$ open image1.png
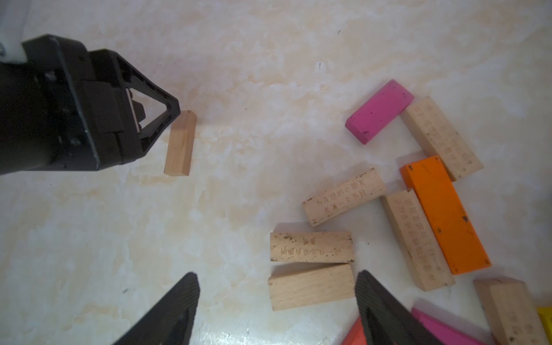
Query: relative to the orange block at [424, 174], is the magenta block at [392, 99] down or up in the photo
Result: up
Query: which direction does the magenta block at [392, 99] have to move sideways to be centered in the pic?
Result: left
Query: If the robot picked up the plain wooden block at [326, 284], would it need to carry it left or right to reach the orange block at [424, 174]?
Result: right
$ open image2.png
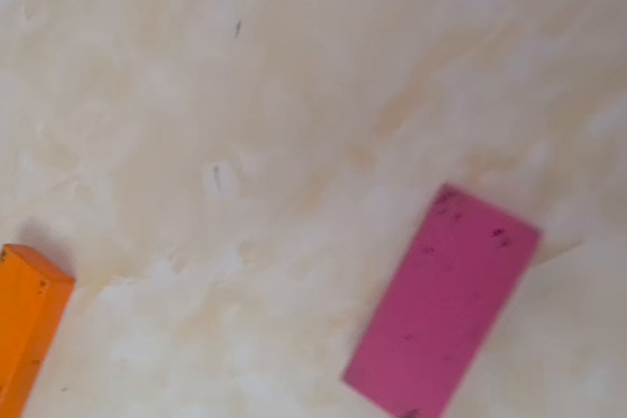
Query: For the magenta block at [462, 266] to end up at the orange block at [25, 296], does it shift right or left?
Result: left
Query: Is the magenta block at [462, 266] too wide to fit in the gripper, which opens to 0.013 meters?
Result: Yes.
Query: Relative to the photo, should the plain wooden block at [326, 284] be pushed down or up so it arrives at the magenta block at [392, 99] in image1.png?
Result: up
